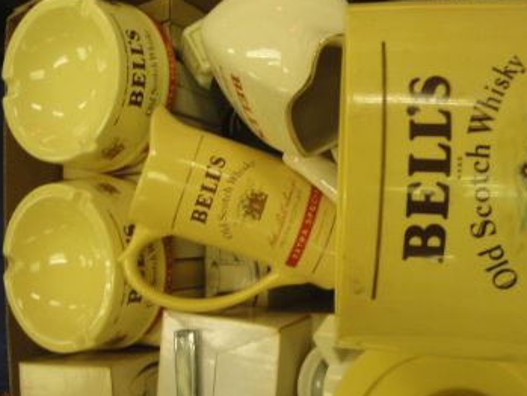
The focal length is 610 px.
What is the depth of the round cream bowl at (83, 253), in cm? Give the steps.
Endpoints: (85, 177), (85, 352)
Actual size ≈ 21.1 cm
Size in pixels = 352 - 177 = 175 px
Distance = focal length × actual size / size in pixels = 610 × 21.1 / 175 = 73.5 cm
